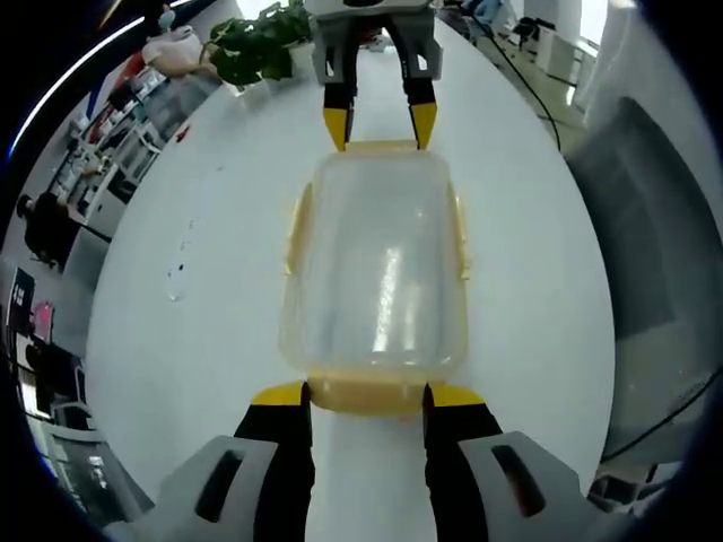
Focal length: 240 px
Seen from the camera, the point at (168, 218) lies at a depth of 37 cm.
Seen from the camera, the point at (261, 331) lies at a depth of 24 cm.
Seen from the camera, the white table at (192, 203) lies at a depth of 36 cm.
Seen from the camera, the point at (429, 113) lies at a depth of 15 cm.
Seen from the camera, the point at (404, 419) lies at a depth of 18 cm.
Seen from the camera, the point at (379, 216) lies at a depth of 19 cm.
